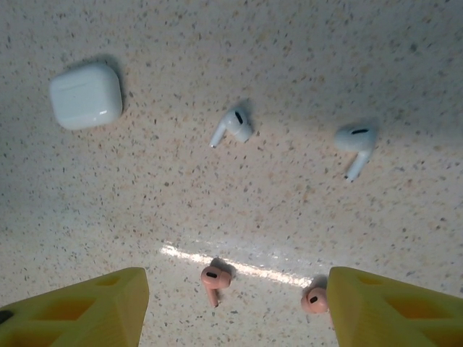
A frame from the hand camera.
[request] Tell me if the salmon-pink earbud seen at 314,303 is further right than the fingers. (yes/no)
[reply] yes
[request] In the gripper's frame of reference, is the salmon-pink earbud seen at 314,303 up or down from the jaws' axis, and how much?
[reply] down: 8.2 centimeters
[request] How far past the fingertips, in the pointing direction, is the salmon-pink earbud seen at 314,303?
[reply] 5.9 centimeters
